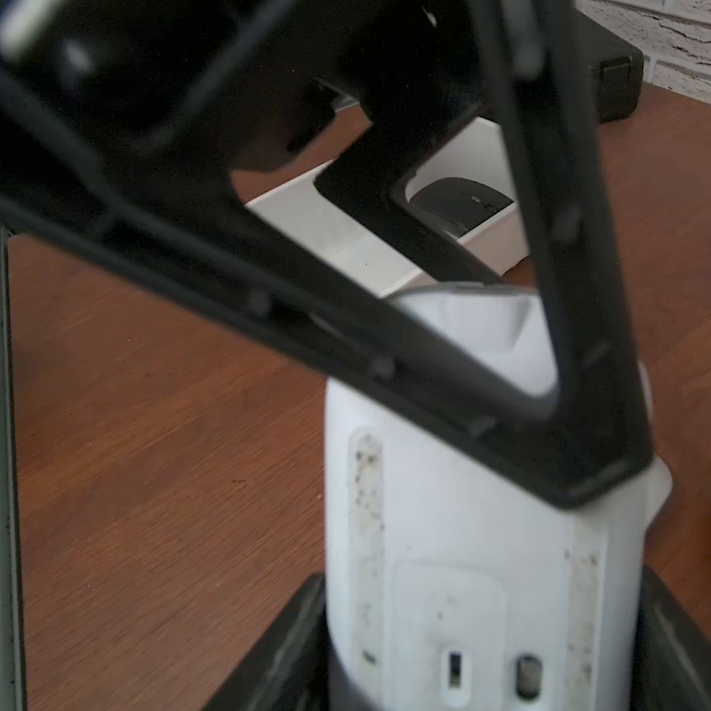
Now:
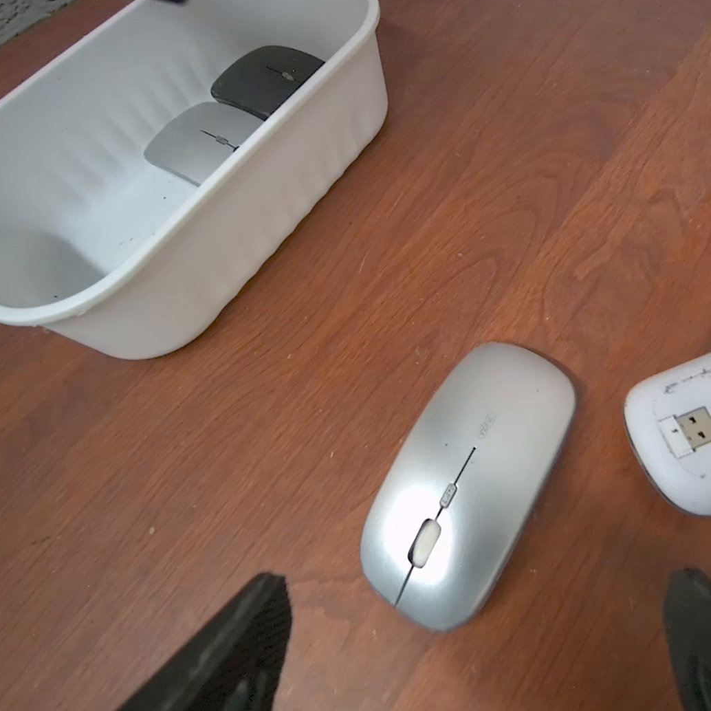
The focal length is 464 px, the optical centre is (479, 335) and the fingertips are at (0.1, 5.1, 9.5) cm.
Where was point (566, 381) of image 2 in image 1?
[666, 471]
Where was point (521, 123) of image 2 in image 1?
[646, 267]
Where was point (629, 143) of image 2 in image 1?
out of view
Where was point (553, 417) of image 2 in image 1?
[652, 496]
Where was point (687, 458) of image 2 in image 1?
out of view
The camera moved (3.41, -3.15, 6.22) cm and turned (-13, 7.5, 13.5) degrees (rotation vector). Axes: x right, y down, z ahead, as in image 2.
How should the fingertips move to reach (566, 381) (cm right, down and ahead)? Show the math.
Match in image 1: (666, 471)
Lens distortion: small, but non-square pixels can throw off triangulation
Depth ≈ 19.9 cm
Right of the camera = (x - centre x) * depth / focal length = (566 - 479) * 19.9 / 464 = 3.7 cm
Down from the camera = (y - centre y) * depth / focal length = (381 - 335) * 19.9 / 464 = 2.0 cm
Offset = (right, down, depth) - fingertips = (3.7, 2.0, 19.9) - (0.1, 5.1, 9.5) = (3.6, -3.1, 10.4) cm
If I closed now, would that point be between the fingertips? no
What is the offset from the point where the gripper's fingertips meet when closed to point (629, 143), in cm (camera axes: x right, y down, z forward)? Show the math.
Match in image 1: out of view, so can't triangulate
Depth ≈ 27.3 cm
Right of the camera ≈ 8.9 cm
Down from the camera ≈ -10.6 cm
Offset = (right, down, depth) - fingertips = (8.9, -10.6, 27.3) - (0.1, 5.1, 9.5) = (8.8, -15.7, 17.8) cm
If I closed now, would that point be between the fingertips? no
